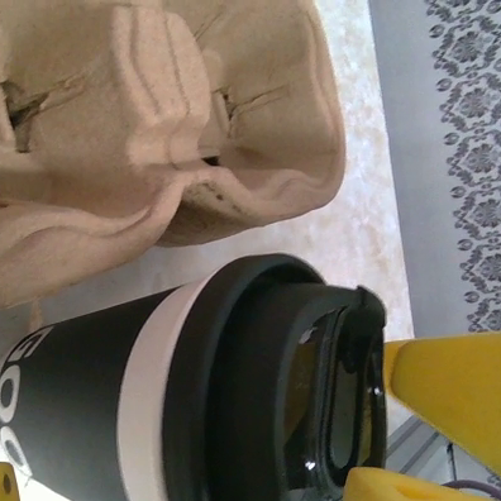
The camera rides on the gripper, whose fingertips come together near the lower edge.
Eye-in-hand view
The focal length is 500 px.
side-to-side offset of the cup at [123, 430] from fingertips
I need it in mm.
left: 13 mm
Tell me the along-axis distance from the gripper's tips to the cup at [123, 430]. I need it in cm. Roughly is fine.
2 cm
